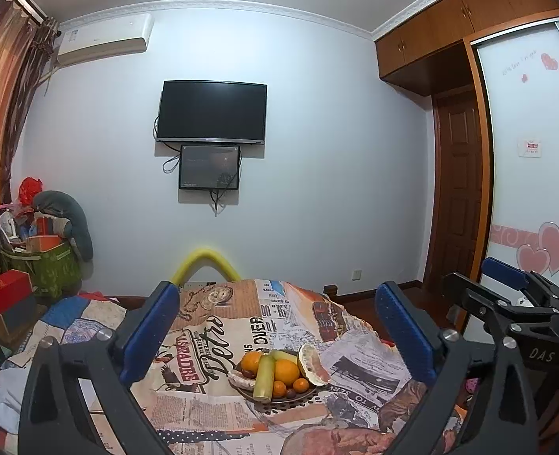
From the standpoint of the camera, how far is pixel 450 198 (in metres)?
1.84

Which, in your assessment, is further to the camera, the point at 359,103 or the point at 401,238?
the point at 401,238

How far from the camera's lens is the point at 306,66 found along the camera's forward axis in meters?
1.57

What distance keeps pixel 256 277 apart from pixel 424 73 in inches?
84.95

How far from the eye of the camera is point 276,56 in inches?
58.99

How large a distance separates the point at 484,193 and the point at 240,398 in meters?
1.45

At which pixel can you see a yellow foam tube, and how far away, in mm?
[205,260], 1609 mm

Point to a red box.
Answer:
(5, 290)

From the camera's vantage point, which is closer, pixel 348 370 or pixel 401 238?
pixel 348 370

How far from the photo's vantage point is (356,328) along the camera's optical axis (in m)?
0.73

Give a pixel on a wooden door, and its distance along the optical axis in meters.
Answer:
(459,197), 1.736 meters

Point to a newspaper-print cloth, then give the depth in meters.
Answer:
(215, 355), 0.542 meters

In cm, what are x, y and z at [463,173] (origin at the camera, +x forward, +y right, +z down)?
(166.1, 164.7, -45.4)

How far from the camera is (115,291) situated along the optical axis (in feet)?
4.81

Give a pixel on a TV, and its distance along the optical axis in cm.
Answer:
[213, 113], 140.1 cm

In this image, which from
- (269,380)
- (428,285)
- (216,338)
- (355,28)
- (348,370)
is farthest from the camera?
(428,285)

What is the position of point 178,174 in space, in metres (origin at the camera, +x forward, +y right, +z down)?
(1.481, -0.672, -0.345)

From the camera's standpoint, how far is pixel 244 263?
1.71 meters

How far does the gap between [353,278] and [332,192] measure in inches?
30.62

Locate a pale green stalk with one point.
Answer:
(264, 372)

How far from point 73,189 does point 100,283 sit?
2.359 feet

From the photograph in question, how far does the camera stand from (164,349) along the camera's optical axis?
0.53 metres

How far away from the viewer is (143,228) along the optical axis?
1467 mm
